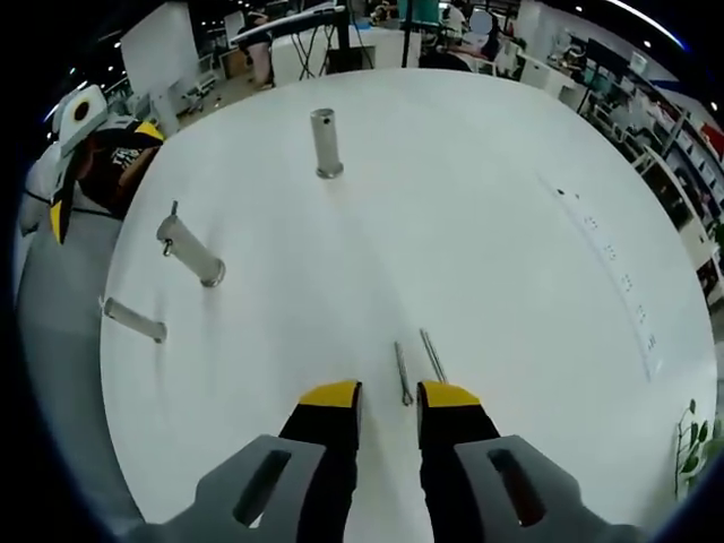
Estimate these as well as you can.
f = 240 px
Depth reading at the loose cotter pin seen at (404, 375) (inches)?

5.2

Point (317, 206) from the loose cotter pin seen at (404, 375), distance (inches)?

5.7

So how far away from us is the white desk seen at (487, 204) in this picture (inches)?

7.7

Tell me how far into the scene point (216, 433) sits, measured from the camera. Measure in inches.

4.2

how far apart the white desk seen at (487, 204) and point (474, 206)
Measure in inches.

0.6

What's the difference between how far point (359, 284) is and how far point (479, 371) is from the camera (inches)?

1.1

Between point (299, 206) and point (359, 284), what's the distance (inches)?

3.6

